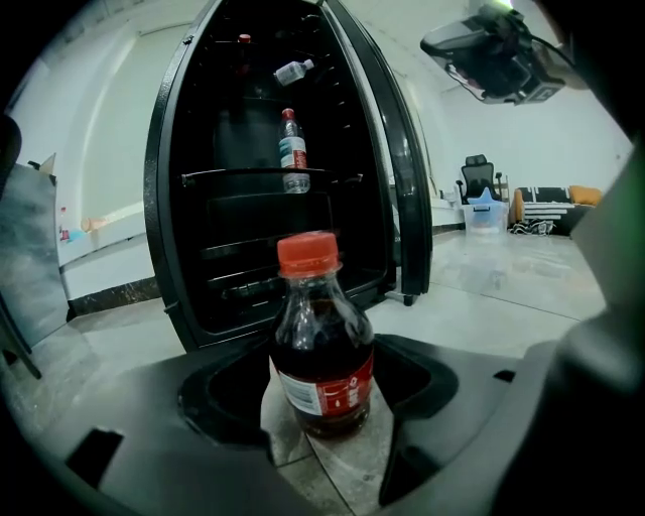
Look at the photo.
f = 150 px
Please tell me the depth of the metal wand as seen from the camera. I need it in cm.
I don't see any metal wand in this image.
